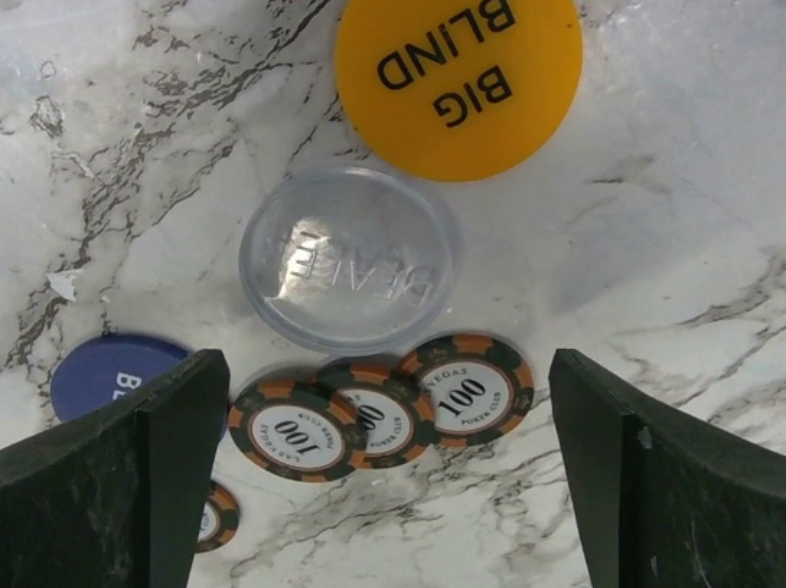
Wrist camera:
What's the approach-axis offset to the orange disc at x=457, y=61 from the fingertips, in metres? 0.031 metres along the approach axis.
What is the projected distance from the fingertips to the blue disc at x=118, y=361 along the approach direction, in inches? 0.4 inches more.
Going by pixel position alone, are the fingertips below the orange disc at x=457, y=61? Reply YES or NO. YES.
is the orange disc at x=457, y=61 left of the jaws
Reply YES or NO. NO
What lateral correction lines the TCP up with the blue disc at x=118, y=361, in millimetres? Around 73 millimetres left.
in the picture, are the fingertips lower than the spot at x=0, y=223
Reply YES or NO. YES.
